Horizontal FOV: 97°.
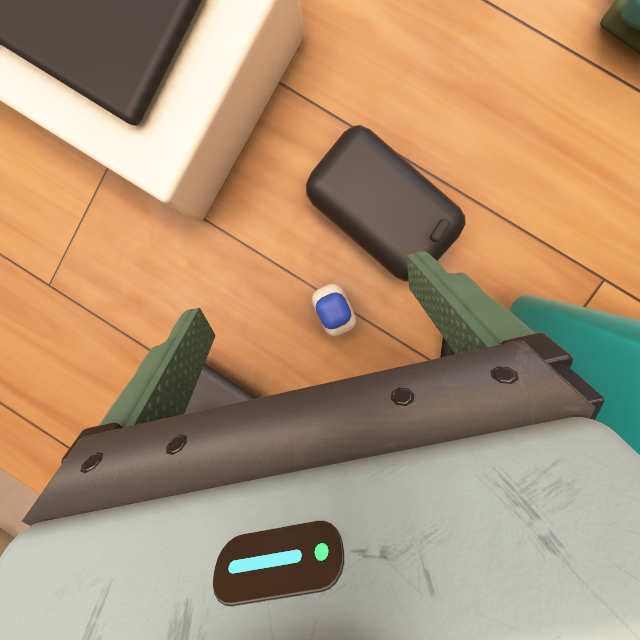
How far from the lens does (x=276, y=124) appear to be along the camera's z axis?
0.848 ft

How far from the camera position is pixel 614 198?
0.794 ft

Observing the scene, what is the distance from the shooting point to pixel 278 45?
0.225 m

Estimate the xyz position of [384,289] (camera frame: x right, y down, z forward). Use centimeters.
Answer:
(6.0, -2.8, 26.2)

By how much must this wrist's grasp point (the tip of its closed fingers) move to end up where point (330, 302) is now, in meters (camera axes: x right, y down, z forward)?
(0.016, -0.002, 0.069)

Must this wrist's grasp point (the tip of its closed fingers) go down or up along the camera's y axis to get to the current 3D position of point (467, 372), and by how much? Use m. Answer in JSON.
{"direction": "down", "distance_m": 0.023}

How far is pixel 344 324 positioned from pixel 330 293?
0.027 metres

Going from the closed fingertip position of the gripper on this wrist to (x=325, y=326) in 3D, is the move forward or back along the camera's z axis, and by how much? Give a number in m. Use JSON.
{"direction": "forward", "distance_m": 0.075}

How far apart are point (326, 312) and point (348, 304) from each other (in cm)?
2.9

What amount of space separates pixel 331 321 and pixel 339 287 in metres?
0.036

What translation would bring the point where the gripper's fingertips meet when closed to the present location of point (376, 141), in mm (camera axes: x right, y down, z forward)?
(52, -128, 70)

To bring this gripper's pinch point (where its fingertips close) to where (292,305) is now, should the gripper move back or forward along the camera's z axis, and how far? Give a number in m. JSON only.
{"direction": "forward", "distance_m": 0.118}

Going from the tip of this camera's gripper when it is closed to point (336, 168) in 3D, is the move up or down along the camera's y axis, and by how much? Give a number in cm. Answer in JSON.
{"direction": "up", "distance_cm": 10.8}

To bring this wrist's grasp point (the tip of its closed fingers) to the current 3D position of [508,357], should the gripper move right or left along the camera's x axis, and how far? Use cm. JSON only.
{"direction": "right", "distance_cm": 4.8}

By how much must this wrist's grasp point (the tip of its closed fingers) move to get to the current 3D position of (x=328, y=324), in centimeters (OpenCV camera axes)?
(1.5, 1.6, 7.2)

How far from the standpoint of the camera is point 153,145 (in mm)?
208

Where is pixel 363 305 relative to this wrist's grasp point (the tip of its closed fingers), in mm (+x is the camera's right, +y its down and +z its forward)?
(49, -2, 113)

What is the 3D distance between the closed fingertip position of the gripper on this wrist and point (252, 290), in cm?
13.3

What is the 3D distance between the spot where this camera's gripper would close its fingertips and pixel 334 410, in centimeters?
9.8

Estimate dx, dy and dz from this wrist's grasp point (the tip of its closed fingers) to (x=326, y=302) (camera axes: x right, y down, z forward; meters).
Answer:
(0.013, -0.002, 0.070)
